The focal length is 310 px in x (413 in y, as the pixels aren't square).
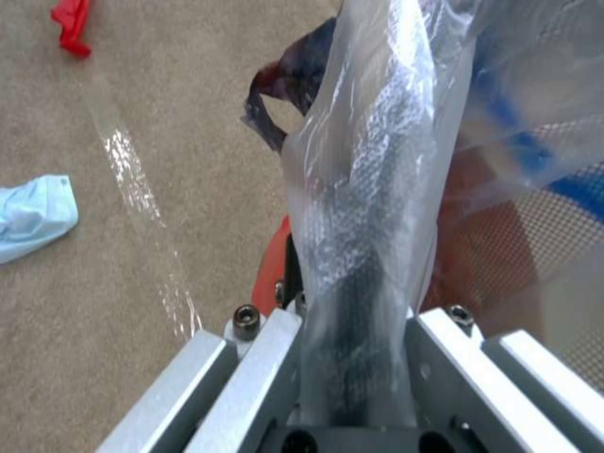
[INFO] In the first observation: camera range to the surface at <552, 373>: 2.7 inches
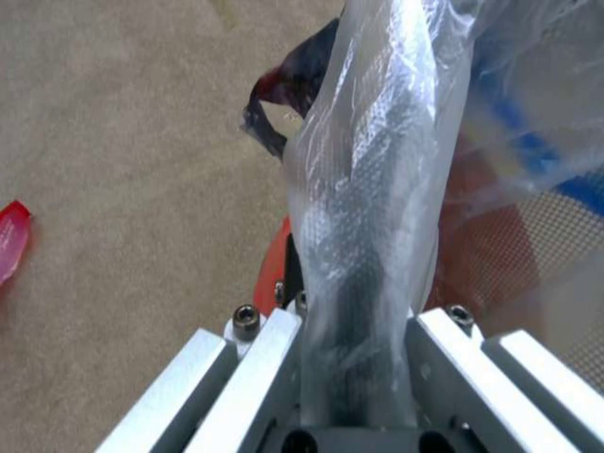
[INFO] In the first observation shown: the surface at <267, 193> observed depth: 22.2 inches
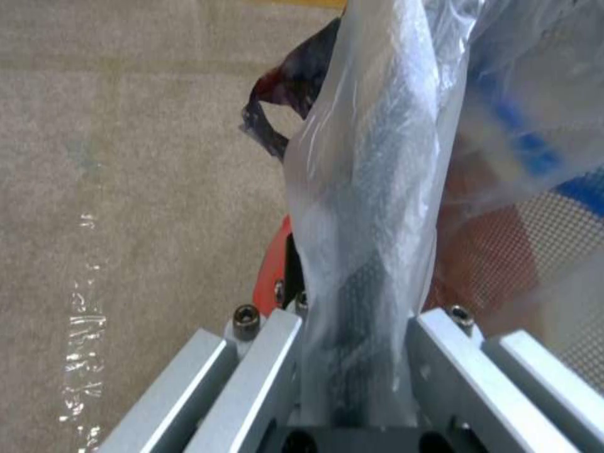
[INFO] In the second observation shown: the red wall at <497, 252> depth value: 8.1 inches
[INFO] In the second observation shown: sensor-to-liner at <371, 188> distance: 3.6 inches
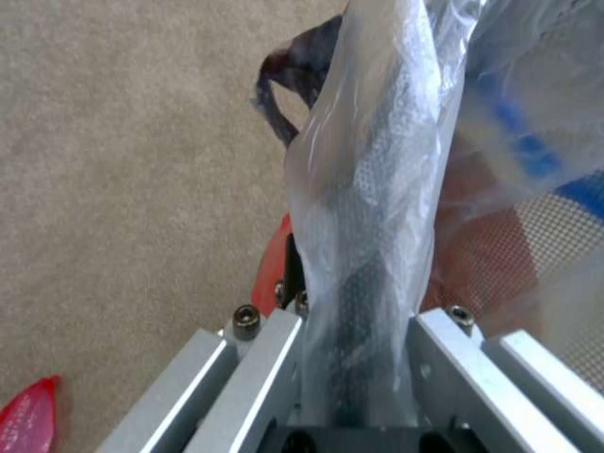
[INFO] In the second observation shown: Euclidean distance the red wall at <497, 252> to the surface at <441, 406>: 6.4 inches
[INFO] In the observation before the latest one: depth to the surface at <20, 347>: 14.6 inches
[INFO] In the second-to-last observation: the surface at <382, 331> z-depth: 3.5 inches
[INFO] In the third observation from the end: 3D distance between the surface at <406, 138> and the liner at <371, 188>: 0.6 inches
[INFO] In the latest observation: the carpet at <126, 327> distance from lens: 14.0 inches
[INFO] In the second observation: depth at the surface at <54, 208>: 19.7 inches
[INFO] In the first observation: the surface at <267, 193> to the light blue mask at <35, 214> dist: 13.0 inches
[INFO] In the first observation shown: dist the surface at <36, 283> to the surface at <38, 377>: 3.7 inches
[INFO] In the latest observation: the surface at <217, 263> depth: 16.8 inches
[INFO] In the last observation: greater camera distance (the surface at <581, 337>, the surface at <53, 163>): The surface at <53, 163>
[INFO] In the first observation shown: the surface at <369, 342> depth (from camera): 3.5 inches
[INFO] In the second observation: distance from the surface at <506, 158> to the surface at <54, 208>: 24.3 inches
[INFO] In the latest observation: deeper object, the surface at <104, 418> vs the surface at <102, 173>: The surface at <102, 173>
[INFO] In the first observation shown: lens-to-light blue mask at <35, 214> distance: 15.7 inches
